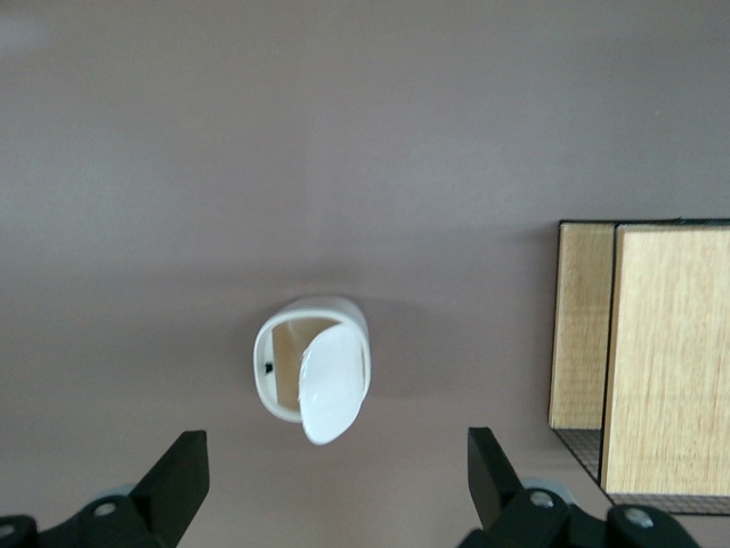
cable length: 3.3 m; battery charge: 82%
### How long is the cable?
3.3 m.

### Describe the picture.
A small white container with its lid tilted partly open sits on a plain grey surface, with a light wood-patterned object with dark edges at the right and two gripper fingers at the bottom.

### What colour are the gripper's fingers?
Black.

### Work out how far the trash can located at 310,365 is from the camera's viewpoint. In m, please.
0.493 m

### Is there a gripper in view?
Yes, at the bottom edge.

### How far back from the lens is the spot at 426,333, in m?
0.632 m

